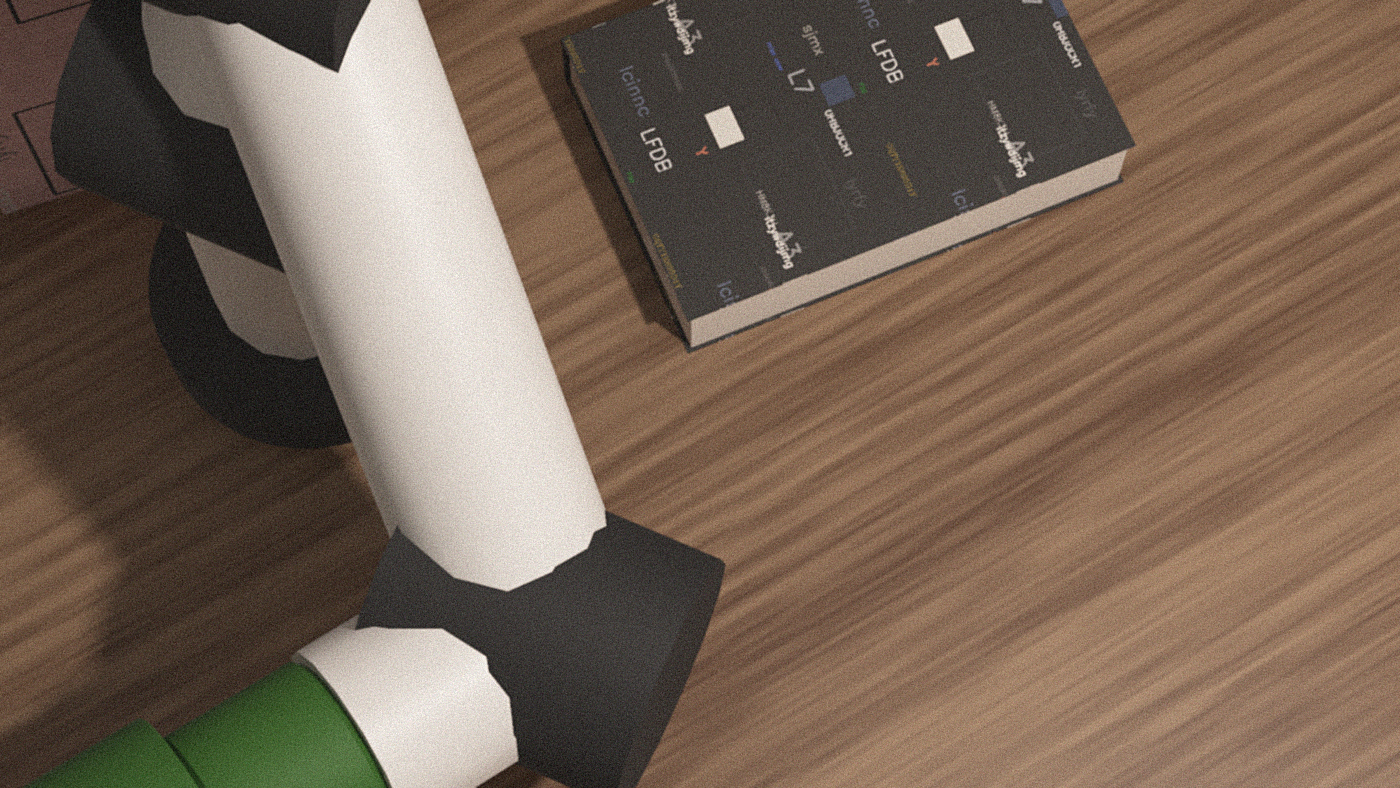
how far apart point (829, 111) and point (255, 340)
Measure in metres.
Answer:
roughly 0.224 meters
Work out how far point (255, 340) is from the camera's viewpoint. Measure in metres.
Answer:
That's 1.047 meters.
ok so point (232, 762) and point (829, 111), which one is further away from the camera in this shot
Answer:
It's point (829, 111).
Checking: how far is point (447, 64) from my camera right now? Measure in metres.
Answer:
Roughly 1.133 meters from the viewpoint.
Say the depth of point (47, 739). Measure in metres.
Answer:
It's about 1.046 meters away.
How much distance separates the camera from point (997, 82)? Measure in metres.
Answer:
Roughly 1.094 meters.
